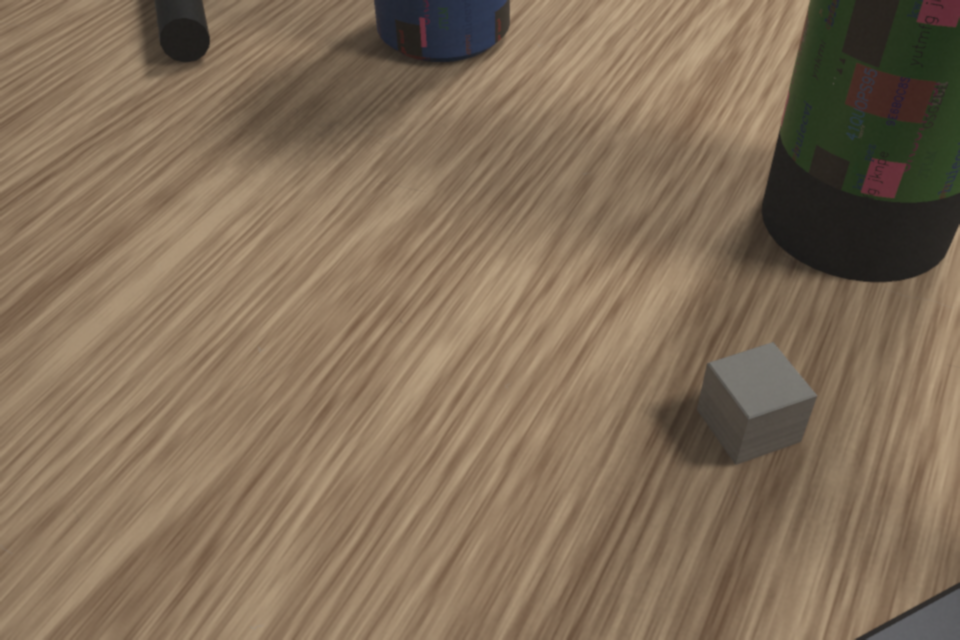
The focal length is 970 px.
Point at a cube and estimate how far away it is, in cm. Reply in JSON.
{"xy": [755, 402], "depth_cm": 30.6}
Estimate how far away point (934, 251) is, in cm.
37.3
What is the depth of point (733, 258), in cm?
39.0
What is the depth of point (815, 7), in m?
0.335
